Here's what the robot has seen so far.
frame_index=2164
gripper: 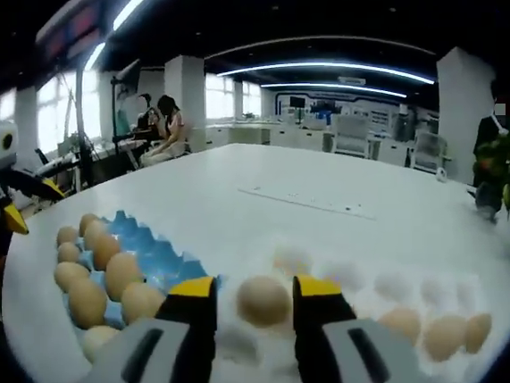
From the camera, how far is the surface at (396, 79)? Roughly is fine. About 3.8m.
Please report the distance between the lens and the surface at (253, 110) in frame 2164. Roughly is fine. About 6.1m.
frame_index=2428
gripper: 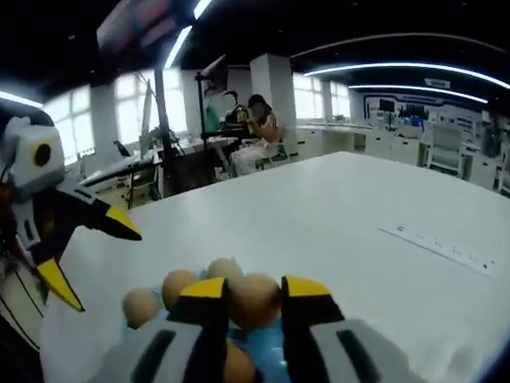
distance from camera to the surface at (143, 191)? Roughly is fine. About 1.8m.
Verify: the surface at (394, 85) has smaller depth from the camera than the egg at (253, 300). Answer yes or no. No.
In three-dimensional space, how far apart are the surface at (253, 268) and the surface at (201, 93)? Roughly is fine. About 1.7m.
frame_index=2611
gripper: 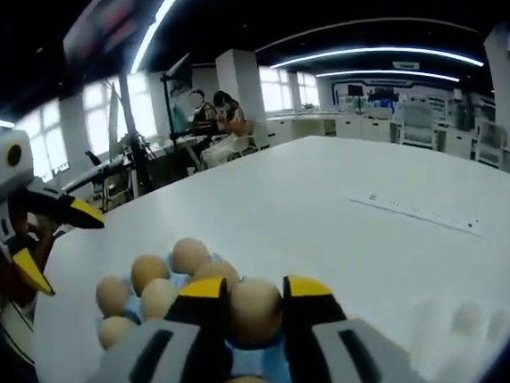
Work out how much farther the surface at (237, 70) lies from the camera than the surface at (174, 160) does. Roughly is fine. About 1.7m.
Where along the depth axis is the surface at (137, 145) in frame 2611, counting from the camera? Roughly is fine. About 0.6m.
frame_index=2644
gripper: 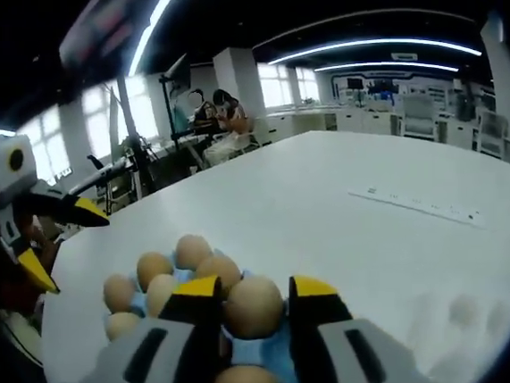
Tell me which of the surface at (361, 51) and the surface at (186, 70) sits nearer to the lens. The surface at (186, 70).
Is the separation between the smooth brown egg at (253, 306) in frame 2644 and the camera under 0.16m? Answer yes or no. Yes.
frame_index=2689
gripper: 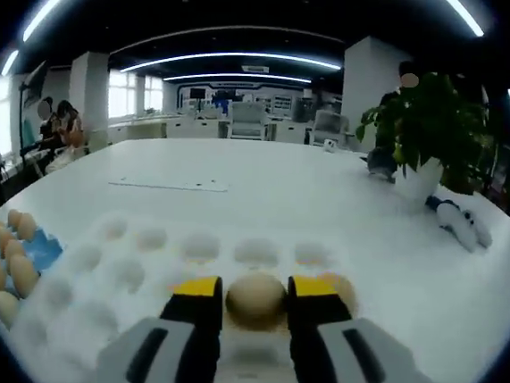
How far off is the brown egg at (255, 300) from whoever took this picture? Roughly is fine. About 0.1m.
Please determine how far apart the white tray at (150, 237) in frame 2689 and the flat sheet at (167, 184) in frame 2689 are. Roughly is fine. About 0.2m.
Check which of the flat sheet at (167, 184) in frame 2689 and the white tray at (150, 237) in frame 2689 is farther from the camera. The flat sheet.
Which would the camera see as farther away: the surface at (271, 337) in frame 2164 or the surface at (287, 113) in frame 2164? The surface at (287, 113) in frame 2164.
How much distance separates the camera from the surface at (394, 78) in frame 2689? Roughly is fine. About 1.9m.
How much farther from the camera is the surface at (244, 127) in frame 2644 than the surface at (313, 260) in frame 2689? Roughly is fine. 1.8m.
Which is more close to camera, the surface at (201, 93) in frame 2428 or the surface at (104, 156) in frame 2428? The surface at (201, 93) in frame 2428.
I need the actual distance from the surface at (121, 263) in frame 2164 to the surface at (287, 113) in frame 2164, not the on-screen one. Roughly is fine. About 6.7m.
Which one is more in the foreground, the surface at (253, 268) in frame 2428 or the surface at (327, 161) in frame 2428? The surface at (253, 268) in frame 2428.
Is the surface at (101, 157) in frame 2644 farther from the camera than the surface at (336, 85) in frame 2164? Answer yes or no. No.
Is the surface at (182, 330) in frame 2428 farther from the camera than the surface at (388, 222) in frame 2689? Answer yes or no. No.
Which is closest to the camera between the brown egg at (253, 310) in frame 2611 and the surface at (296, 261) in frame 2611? The brown egg at (253, 310) in frame 2611.
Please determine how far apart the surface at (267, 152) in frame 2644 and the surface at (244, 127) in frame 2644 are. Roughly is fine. About 1.5m.
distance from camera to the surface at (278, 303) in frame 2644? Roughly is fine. About 0.1m.
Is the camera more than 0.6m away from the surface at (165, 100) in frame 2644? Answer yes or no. Yes.
